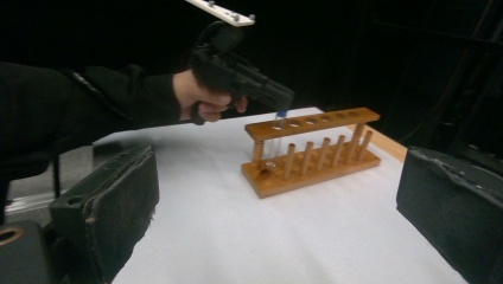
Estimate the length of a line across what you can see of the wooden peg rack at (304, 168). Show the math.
Real size ≈ 10.2 cm
Edges: (306, 116), (316, 182)
Size in the image = √((316 − 306)² + (182 − 116)²) = 67 px
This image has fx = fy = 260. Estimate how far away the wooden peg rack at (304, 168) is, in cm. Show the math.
Distance from the camera = focal length × real size ÷ size in the image = 260 × 10.2 ÷ 67 = 39.6 cm
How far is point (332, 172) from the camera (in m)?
0.403
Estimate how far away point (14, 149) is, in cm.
30.5
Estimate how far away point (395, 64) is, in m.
1.339
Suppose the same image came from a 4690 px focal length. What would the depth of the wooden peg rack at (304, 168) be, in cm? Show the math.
Distance from the camera = focal length × real size ÷ size in the image = 4690 × 10.2 ÷ 67 = 714.0 cm
